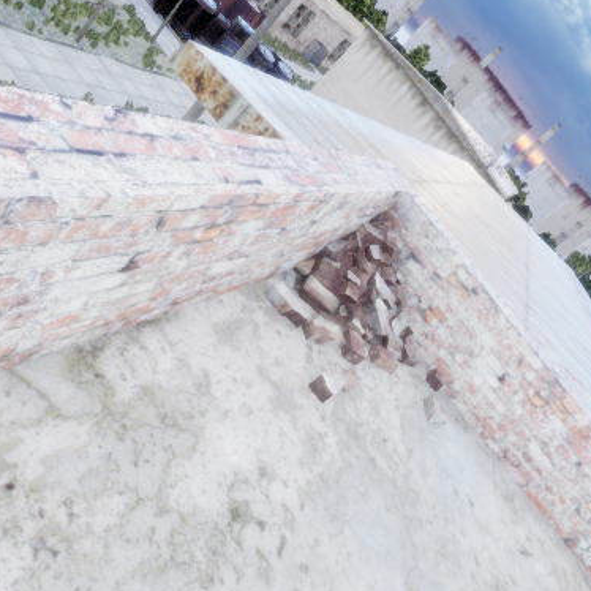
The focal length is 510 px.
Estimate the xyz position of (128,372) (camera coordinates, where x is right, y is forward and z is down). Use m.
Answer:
(-0.60, 2.01, 0.29)

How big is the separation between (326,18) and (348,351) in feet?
193

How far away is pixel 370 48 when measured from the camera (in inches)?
1559

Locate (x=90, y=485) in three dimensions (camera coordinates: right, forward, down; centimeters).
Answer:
(-60, 163, 58)

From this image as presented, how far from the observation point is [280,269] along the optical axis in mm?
3171

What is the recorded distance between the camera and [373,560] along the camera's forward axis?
7.26 ft

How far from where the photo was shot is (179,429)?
1986mm

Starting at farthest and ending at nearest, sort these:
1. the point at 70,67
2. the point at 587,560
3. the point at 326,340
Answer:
the point at 70,67, the point at 587,560, the point at 326,340

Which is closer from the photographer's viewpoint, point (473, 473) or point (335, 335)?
point (335, 335)

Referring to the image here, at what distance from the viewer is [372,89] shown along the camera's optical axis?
40113 mm

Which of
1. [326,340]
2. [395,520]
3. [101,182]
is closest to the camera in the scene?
[101,182]

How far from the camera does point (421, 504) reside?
108 inches

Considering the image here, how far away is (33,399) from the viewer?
1698 mm

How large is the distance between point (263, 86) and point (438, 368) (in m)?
3.41

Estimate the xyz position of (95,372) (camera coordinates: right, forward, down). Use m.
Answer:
(-0.69, 1.91, 0.28)

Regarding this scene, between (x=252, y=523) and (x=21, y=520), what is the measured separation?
0.77 meters

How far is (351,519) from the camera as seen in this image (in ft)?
7.52

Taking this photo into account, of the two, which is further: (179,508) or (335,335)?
(335,335)

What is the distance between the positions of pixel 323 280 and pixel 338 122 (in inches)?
164

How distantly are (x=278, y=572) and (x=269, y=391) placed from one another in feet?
2.79

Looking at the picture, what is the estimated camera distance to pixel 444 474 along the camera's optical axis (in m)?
3.15

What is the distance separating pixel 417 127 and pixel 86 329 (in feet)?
134

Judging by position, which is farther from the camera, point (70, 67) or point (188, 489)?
point (70, 67)
